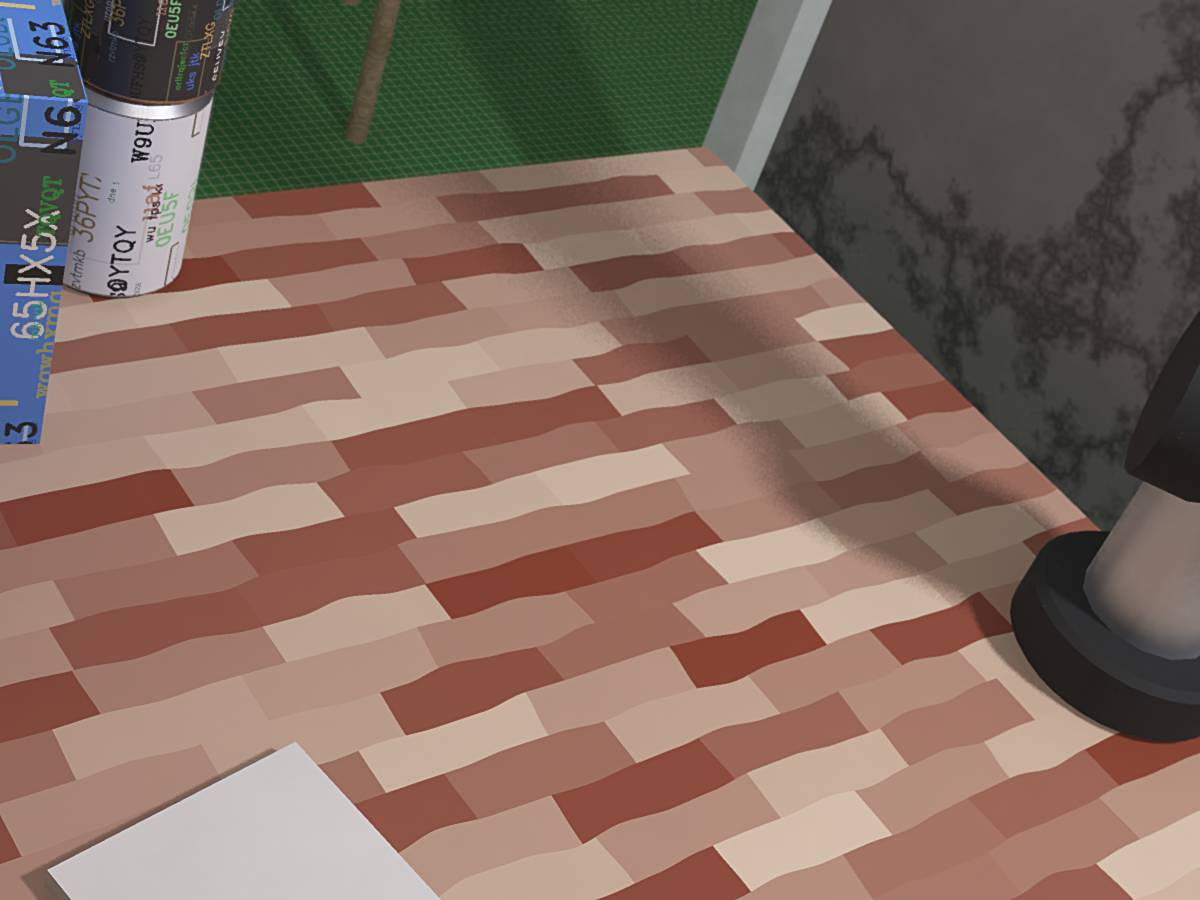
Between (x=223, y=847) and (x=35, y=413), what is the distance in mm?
231

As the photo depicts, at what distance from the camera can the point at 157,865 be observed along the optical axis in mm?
651

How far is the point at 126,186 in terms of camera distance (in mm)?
851

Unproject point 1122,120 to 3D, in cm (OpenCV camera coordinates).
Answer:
(29.2, -18.4, 102.7)

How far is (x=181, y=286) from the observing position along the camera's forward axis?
920 millimetres

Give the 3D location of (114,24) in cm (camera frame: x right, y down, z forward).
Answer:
(-21.2, -18.5, 80.1)

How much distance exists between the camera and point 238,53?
250.4 cm

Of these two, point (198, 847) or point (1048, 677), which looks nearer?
point (198, 847)

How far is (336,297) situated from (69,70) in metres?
0.260

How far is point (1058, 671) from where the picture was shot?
87.3cm

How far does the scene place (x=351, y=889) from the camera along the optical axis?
668 mm

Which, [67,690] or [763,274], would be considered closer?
[67,690]

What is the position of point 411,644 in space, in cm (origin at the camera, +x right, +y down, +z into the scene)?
(-8.0, 8.3, 78.1)

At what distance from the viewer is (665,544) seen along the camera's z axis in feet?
2.888

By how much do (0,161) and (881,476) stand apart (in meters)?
0.482

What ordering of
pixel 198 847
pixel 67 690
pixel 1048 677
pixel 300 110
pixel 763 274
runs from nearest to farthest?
pixel 198 847, pixel 67 690, pixel 1048 677, pixel 763 274, pixel 300 110

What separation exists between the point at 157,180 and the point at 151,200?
11 millimetres

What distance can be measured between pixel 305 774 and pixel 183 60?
32.8cm

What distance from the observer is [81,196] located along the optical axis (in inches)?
33.67

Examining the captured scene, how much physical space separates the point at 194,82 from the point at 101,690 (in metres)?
0.285

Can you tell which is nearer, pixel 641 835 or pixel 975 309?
pixel 641 835

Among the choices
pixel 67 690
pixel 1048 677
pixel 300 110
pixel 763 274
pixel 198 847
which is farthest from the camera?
pixel 300 110

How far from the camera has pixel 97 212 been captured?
85.9 cm
